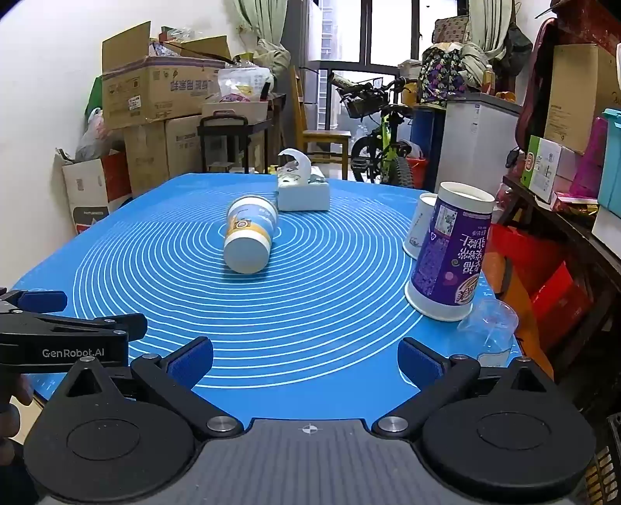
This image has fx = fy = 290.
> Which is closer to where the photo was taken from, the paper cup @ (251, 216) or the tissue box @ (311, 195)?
paper cup
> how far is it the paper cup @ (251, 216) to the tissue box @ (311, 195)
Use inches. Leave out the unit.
7.0
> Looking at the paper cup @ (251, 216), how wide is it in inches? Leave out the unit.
2.0
